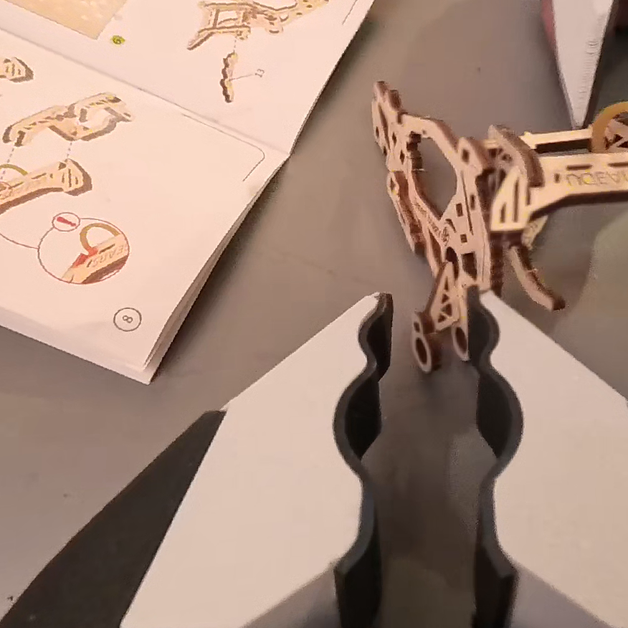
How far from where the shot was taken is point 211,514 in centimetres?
7.9

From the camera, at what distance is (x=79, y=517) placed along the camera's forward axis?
15.1 cm

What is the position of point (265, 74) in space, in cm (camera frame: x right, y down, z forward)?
(-1.2, -7.8, 20.7)

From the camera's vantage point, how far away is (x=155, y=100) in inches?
8.11

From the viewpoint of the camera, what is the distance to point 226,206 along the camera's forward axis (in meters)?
0.18

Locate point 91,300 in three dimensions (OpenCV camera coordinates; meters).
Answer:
(-0.053, -0.002, 0.162)

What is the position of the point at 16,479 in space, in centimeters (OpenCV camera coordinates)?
(-6.8, 4.2, 15.5)

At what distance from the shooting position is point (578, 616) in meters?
0.06

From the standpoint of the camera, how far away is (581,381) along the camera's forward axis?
9.2cm

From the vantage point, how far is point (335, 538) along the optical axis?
0.235 feet

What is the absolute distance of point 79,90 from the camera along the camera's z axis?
7.92 inches

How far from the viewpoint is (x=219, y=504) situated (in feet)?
0.26
